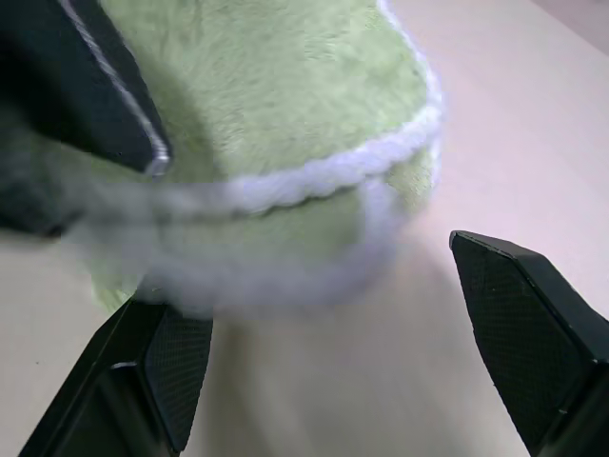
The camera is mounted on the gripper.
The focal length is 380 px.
farther from viewpoint the point at (x=363, y=392) vs the point at (x=146, y=118) = the point at (x=363, y=392)
the point at (x=149, y=303) camera distance = 68 millimeters
closest between the point at (x=80, y=115) and the point at (x=470, y=297) = the point at (x=80, y=115)
